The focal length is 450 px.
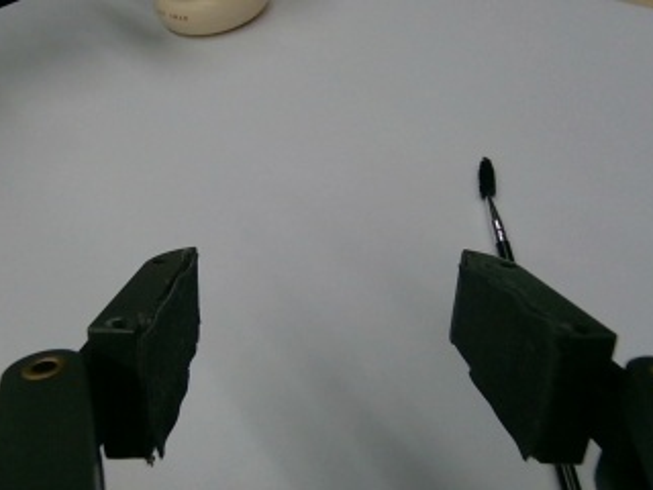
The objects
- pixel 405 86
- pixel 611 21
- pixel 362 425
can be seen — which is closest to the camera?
pixel 362 425

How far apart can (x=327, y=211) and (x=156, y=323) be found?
0.17 meters

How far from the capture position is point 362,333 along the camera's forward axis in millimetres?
189

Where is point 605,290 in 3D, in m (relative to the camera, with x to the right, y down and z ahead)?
(0.113, 0.019, 0.193)

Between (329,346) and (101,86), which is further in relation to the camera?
(101,86)

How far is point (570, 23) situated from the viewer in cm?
31.9

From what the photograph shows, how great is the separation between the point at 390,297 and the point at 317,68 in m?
0.19

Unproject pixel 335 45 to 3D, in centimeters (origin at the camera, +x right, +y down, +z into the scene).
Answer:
(0.6, -14.9, 33.4)

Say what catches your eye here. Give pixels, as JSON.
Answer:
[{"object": "pot", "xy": [207, 11]}]

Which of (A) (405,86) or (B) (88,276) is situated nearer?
(B) (88,276)

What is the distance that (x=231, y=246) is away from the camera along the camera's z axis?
0.23 m

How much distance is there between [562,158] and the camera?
242 mm

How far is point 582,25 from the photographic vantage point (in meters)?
0.32

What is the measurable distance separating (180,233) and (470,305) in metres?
0.18

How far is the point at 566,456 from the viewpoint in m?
0.08

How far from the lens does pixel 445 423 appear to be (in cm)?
16.5

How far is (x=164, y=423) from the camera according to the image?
7.4 cm

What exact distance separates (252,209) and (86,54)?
0.26 m
